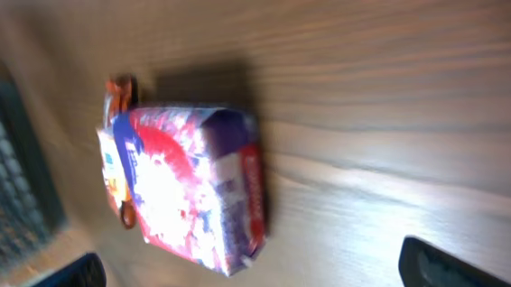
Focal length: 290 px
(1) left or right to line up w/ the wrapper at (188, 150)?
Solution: Left.
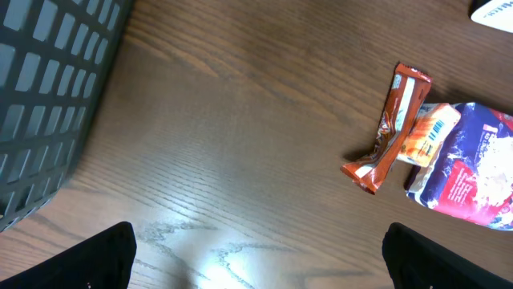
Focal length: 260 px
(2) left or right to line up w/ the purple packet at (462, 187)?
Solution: Right.
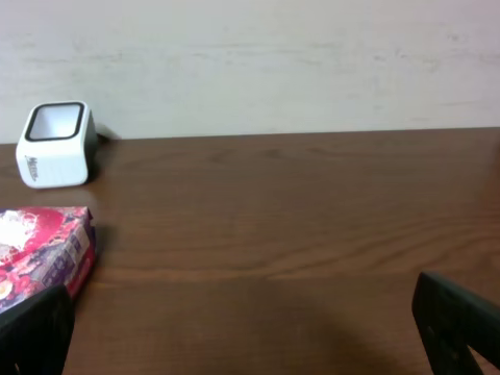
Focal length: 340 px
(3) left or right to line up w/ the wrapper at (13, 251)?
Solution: Left.
